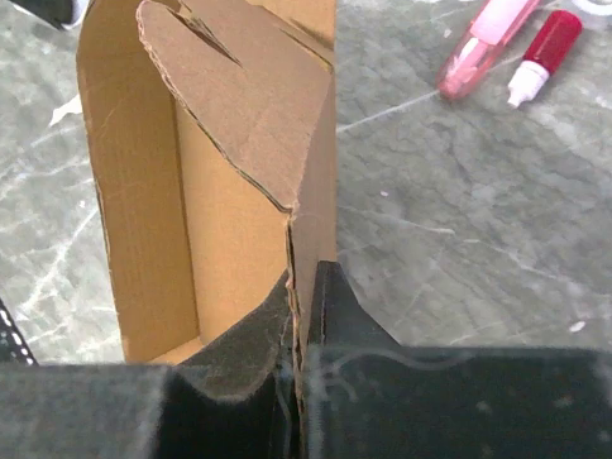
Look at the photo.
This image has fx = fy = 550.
Along the viewing direction, how far away is the point at <543, 204> in cm?
30.0

Depth-wise, how much farther is the point at <70, 47> than the point at <493, 286> in cm?
11.6

which is deeper the point at <364, 293> or the point at <28, 367>
point at <364, 293>

